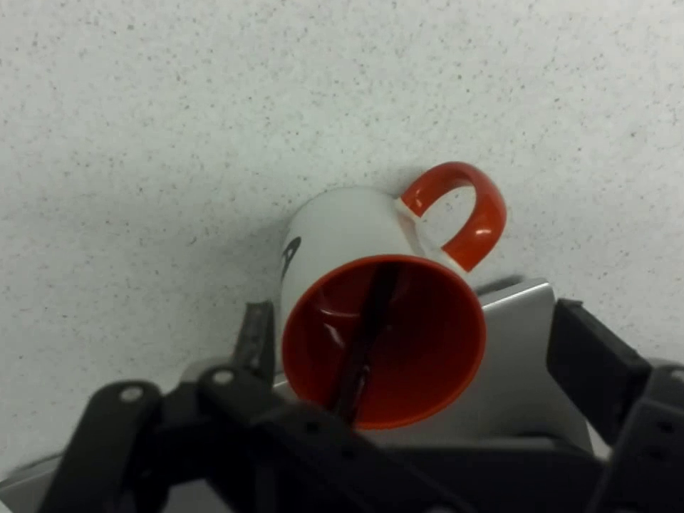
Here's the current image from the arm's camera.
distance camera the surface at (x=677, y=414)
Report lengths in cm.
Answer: about 9.9 centimeters
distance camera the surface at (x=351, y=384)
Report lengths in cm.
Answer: about 22.9 centimeters
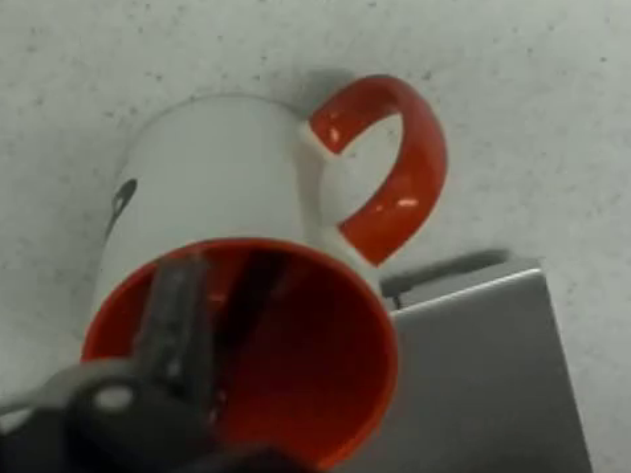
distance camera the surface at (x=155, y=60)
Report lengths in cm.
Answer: about 31.5 centimeters
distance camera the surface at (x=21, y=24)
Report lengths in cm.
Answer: about 30.5 centimeters
